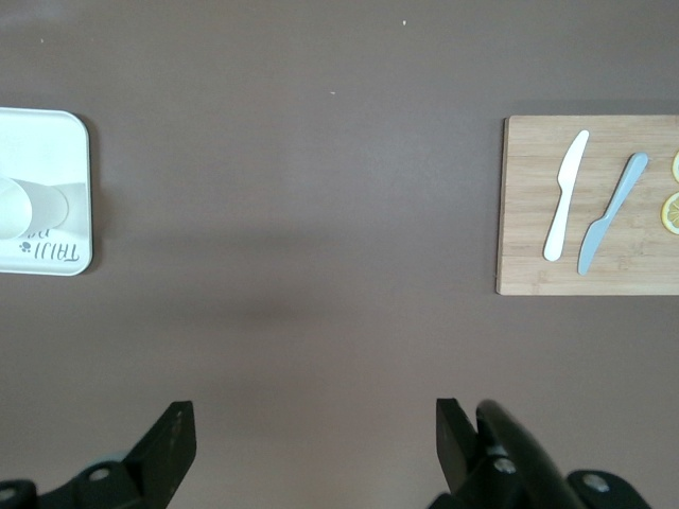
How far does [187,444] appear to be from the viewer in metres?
0.142

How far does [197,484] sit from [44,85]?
0.605m

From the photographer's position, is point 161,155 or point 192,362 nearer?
point 161,155

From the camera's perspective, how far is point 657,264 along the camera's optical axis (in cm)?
55.6

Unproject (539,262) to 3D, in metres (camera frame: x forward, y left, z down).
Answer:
(0.555, -0.269, 0.009)

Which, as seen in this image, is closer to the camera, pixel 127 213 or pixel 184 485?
pixel 127 213

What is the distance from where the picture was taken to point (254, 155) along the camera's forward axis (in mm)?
551

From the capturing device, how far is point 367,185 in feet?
1.826

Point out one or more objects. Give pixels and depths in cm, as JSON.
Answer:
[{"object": "cup", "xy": [16, 207], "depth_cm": 52.7}]

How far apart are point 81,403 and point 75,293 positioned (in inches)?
6.60

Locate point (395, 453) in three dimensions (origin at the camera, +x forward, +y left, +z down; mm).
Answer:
(614, -80, 297)

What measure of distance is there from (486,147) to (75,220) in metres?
0.568

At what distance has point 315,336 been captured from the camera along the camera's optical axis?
58.7cm

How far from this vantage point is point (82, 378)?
596 millimetres

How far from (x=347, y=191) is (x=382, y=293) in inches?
5.90

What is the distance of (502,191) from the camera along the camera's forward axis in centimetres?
55.3

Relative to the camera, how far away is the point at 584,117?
1.733 feet

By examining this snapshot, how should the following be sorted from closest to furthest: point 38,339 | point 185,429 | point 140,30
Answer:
point 185,429 < point 140,30 < point 38,339
